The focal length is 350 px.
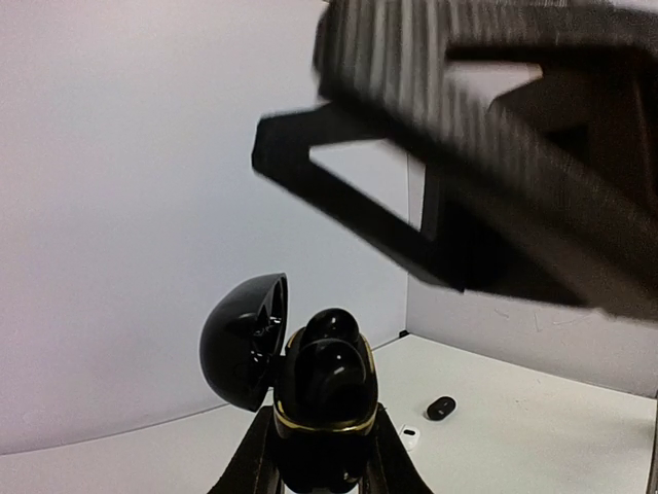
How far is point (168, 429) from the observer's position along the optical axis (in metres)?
0.531

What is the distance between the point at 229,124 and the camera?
0.620 metres

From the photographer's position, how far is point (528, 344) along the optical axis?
730 millimetres

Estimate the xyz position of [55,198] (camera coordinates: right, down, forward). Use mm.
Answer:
(-410, -66, 435)

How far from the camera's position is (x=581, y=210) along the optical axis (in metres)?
0.038

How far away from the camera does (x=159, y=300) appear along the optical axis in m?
0.564

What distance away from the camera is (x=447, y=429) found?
1.722ft

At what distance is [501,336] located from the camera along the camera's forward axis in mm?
792

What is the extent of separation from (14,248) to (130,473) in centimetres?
38.8

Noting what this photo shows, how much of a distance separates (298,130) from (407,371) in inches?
30.62

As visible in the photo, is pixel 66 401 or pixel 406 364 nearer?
pixel 66 401

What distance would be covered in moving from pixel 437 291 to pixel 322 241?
39.2cm

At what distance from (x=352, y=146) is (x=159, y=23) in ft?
1.686

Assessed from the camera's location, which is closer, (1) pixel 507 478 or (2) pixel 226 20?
(1) pixel 507 478

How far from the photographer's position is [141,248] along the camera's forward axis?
1.760ft

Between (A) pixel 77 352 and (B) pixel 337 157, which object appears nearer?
(A) pixel 77 352

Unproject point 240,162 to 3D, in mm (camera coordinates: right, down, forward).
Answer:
(-150, -149, 643)

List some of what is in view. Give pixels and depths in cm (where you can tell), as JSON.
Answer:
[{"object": "small white earbud", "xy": [410, 439]}, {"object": "loose black earbud", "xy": [441, 409], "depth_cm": 56.5}, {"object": "white table", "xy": [536, 411], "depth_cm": 52.8}, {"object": "black charging case", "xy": [324, 422], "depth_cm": 6.5}]
